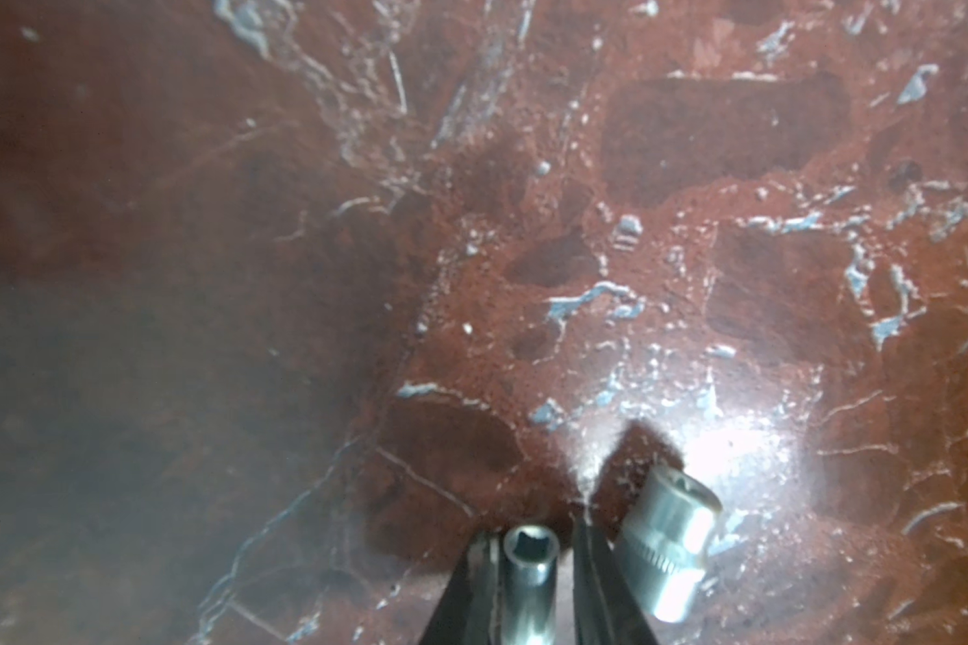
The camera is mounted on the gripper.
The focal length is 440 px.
Estimate the left/right move needed to align the gripper with the stubby socket at (668, 551).
=> right: 2.7 centimeters
Determine the left-right offset of the slim socket at (526, 585) from the fingertips.
=> left: 0.2 centimeters
Relative to the claw's center line in the wrist camera, how far up or down is the slim socket at (526, 585)?
=> down: 0.1 centimeters
